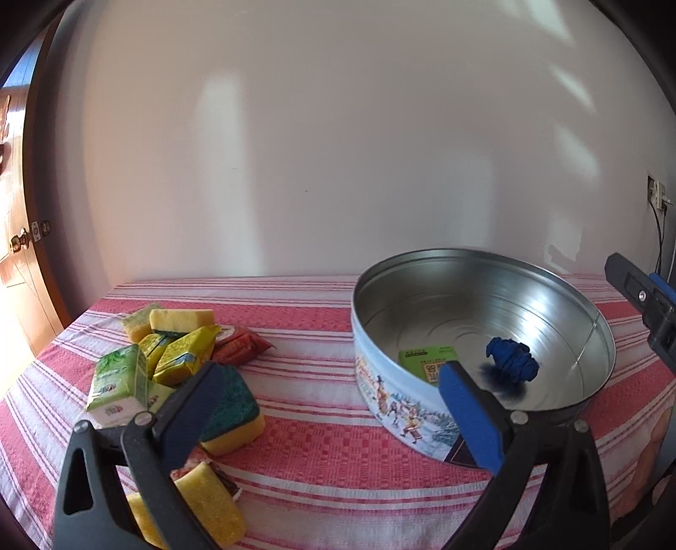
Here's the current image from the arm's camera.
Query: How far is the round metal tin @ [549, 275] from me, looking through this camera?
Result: 22.7 cm from the camera.
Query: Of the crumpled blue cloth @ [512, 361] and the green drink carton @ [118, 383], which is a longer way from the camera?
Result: The crumpled blue cloth is further.
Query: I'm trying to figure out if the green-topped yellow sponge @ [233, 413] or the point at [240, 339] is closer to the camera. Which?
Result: Closer: the green-topped yellow sponge @ [233, 413]
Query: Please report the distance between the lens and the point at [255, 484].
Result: It's roughly 12.5 cm from the lens.
